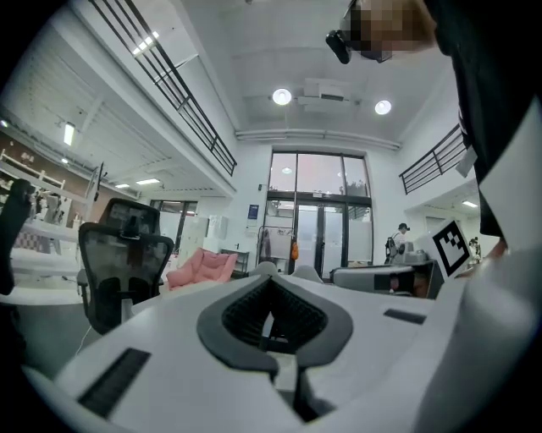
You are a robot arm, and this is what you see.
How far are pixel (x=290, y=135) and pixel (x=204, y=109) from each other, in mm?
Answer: 2826
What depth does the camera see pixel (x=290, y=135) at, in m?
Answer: 3.992
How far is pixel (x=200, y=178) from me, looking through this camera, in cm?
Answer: 279.2
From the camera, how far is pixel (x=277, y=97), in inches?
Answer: 112.7
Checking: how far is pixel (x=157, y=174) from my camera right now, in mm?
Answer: 2934
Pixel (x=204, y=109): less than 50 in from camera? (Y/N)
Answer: N
